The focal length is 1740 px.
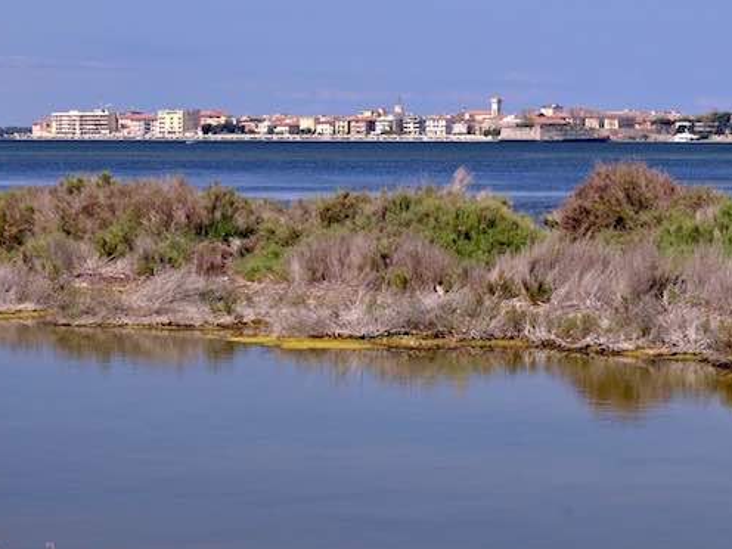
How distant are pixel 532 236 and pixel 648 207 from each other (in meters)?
3.17

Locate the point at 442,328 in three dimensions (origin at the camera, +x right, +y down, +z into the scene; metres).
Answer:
(1.01, 0.72, 23.20)

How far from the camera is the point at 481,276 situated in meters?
25.3

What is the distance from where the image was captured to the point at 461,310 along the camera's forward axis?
2332cm

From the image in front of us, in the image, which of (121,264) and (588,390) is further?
(121,264)

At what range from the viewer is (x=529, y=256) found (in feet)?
83.0

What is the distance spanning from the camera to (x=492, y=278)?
82.0ft

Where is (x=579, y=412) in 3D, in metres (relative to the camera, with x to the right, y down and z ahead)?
(2.22, 1.44, 18.20)

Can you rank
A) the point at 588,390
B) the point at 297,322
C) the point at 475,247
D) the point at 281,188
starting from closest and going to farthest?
the point at 588,390, the point at 297,322, the point at 475,247, the point at 281,188

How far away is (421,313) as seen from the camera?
23.3m

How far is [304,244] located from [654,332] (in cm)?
717

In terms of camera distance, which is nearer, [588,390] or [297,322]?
[588,390]

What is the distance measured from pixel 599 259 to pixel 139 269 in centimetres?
792

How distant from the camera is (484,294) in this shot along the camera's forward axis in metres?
24.6

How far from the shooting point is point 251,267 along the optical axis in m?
27.7

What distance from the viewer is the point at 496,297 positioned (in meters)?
24.5

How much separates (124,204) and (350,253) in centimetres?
625

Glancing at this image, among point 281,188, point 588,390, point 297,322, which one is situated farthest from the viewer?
point 281,188

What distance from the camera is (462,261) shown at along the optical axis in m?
26.2

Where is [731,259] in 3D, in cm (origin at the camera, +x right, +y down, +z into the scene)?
(506, -21, 2415)

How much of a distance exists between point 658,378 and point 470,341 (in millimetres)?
3357

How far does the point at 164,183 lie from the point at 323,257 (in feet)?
21.8

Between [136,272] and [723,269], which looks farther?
[136,272]
